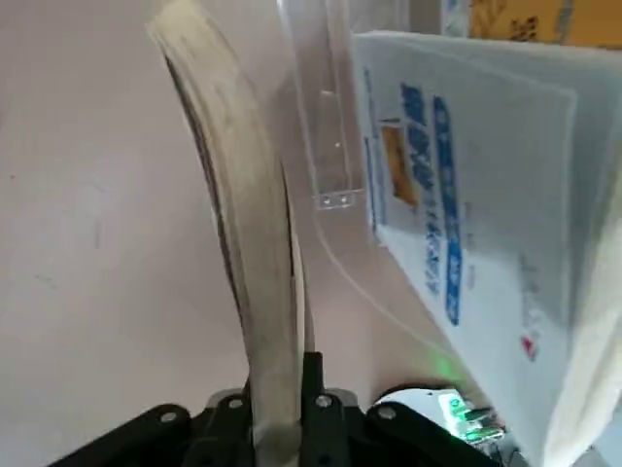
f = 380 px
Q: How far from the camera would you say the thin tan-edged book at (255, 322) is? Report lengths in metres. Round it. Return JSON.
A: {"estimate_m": 0.10}
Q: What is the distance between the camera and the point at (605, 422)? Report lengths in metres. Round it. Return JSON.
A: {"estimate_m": 0.15}
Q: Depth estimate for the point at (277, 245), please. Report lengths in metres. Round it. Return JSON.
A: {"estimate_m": 0.10}
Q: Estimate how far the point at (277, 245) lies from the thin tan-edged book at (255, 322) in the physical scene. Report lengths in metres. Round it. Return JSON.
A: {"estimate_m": 0.02}
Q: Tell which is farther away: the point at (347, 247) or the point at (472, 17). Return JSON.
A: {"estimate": "point at (347, 247)"}
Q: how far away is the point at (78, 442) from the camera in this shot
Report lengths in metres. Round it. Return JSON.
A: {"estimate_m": 0.77}
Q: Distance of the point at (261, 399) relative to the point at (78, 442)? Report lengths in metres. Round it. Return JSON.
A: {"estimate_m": 0.89}
